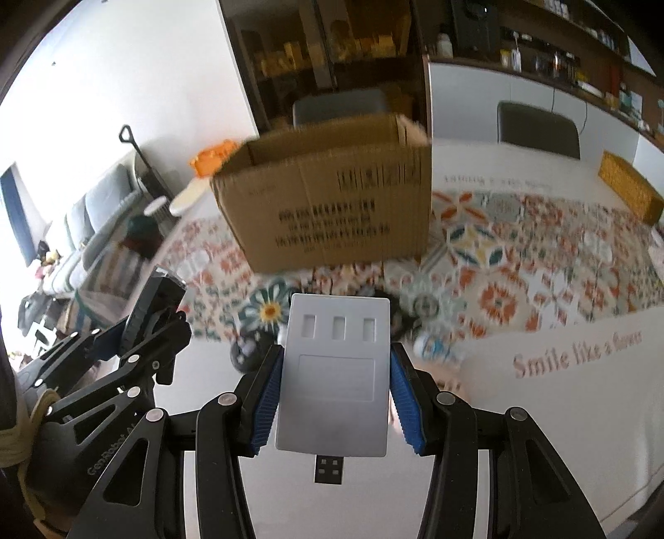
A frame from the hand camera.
<question>Using depth, how far is pixel (246, 290) from pixel (405, 381)?</question>
<answer>0.290 m</answer>
<question>In this picture, how far from the camera is pixel (503, 295)?</question>
<answer>0.260 m</answer>
<question>Camera distance of pixel (430, 428)?</question>
<answer>0.065 m</answer>
<question>Is pixel (350, 219) more distant from the camera than 0.2 m?</question>
<answer>Yes</answer>
